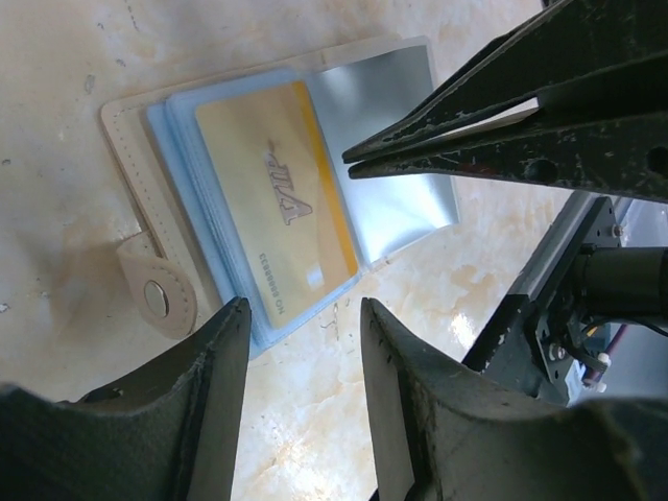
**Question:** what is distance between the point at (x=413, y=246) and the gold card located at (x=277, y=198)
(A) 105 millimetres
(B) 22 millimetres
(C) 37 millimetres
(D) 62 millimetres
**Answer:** (A)

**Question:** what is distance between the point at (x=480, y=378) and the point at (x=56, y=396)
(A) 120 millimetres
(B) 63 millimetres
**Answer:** (A)

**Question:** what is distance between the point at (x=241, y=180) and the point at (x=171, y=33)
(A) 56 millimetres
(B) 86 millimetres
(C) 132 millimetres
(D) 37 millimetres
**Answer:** (A)

